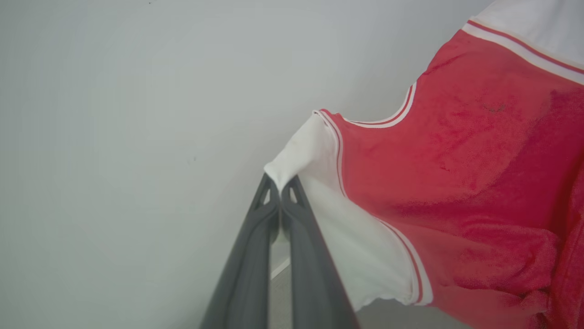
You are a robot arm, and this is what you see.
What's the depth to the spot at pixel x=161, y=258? 49.1 cm
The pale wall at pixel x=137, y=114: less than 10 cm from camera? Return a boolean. false
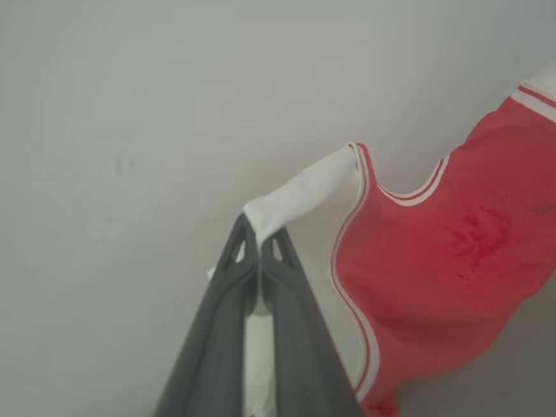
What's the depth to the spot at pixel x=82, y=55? 22.3 cm
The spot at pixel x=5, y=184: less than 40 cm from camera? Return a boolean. true
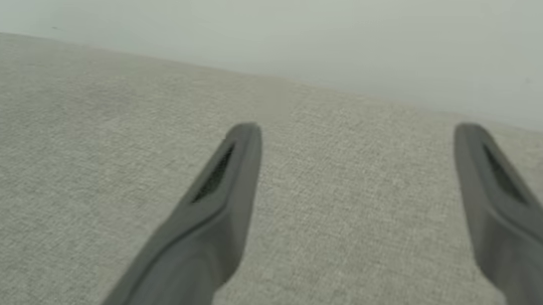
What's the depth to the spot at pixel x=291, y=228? 23.2 cm
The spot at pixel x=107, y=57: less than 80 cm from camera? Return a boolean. true
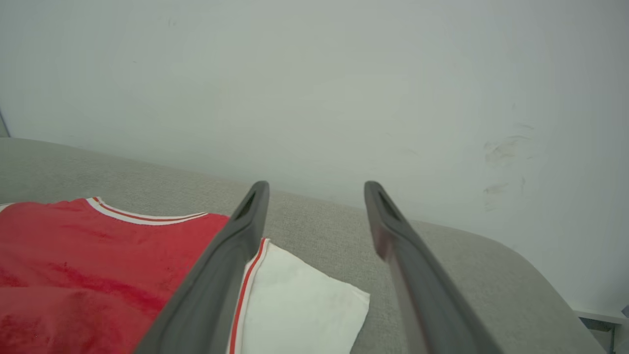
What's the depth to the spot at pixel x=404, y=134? 51.6 cm
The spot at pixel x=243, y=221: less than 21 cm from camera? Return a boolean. true
